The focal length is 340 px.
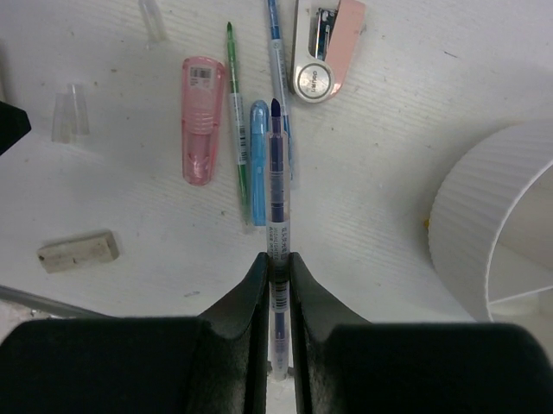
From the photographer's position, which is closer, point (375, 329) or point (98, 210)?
point (375, 329)

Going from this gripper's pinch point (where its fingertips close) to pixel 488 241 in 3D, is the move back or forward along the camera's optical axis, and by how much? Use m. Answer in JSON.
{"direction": "forward", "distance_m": 0.019}

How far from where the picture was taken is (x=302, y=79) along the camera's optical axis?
0.683 ft

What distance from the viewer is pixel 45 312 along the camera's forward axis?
27.0cm

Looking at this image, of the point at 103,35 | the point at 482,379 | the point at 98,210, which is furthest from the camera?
the point at 98,210

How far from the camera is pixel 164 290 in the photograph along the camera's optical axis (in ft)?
0.889

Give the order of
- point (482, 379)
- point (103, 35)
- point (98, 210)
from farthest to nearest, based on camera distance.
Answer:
point (98, 210) → point (103, 35) → point (482, 379)

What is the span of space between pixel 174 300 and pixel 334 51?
0.715 feet

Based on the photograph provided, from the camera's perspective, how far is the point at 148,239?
0.852 feet

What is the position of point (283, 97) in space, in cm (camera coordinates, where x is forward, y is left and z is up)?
(23.0, 0.0, 7.8)

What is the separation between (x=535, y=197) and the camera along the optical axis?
0.685 ft

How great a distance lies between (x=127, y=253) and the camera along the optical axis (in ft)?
0.861

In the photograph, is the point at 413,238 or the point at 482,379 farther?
the point at 413,238

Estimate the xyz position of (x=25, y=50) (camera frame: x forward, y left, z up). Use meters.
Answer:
(0.224, 0.172, 0.108)

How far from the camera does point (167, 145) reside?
0.794 feet

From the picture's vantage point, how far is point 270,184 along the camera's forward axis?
12.4cm

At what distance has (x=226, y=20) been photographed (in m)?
0.222

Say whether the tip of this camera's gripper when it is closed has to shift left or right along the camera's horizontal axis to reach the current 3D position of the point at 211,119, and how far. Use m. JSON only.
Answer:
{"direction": "left", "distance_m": 0.047}

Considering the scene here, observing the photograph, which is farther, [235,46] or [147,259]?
[147,259]

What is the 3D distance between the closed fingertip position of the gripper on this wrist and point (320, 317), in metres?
0.071

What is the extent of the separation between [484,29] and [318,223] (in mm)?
175

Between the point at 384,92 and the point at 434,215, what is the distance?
9.2 cm

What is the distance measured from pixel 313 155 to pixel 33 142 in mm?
200

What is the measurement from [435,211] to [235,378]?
0.702 feet

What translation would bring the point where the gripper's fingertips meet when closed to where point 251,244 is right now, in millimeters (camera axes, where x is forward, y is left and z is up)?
(113, 23, -7)

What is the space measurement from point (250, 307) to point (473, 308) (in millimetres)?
160

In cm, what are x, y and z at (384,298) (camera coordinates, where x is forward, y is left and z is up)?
(27.8, -8.3, -7.1)
